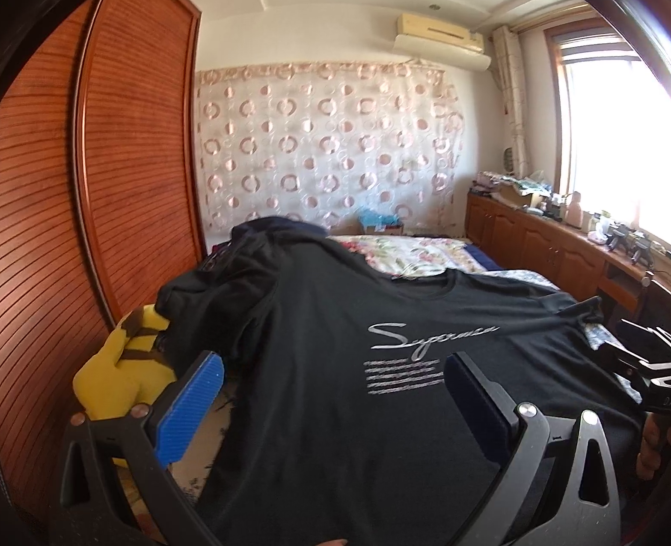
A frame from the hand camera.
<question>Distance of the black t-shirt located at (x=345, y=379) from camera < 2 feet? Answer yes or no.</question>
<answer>Yes.</answer>
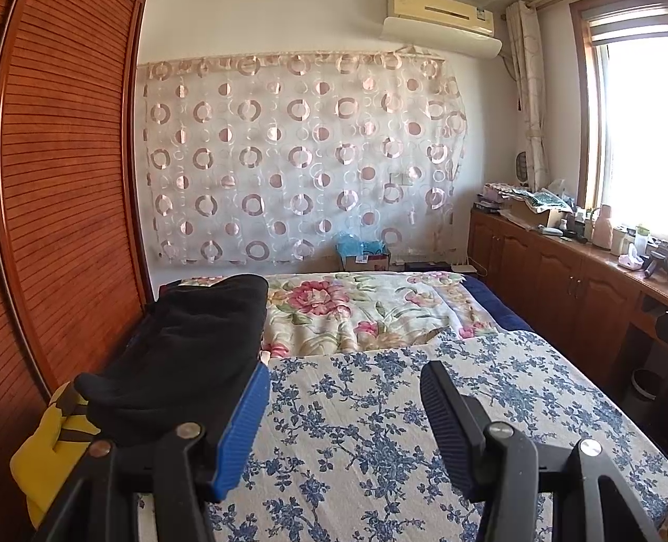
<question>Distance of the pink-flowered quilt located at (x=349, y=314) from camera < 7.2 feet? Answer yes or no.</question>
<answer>Yes.</answer>
